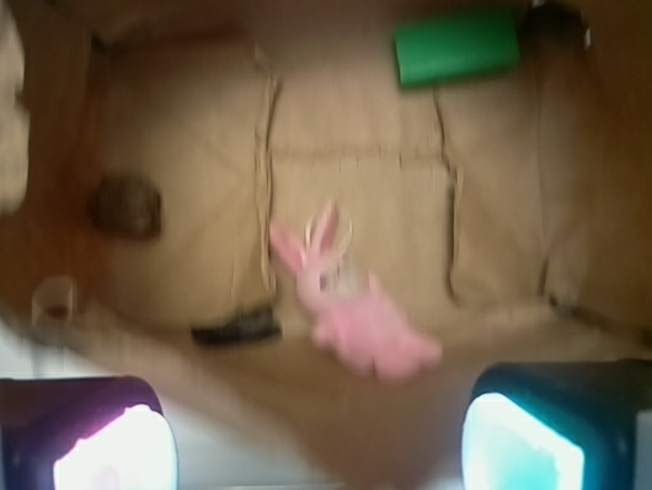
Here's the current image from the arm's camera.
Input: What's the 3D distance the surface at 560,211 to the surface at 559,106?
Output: ~5.7 cm
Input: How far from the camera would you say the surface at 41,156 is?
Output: It's about 18.2 cm away.
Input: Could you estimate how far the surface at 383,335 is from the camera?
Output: Depth: 20.0 cm.
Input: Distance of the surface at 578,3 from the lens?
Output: Estimated at 16.4 cm.
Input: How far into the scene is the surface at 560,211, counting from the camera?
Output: 22.6 cm from the camera.
